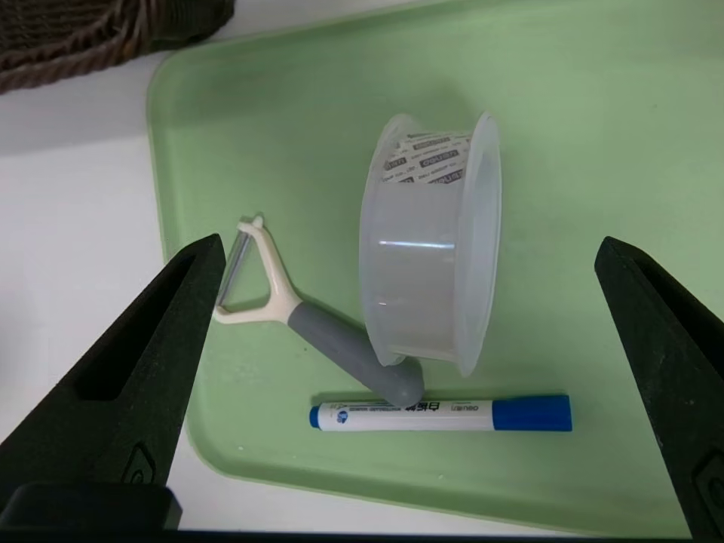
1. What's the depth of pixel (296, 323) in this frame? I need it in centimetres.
28 cm
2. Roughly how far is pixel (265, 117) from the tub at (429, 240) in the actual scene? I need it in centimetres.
17 cm
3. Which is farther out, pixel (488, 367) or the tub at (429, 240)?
Pixel (488, 367)
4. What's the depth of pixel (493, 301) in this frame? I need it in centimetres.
25 cm
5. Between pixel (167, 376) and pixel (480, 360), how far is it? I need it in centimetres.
20 cm
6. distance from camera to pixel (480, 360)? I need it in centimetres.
26 cm
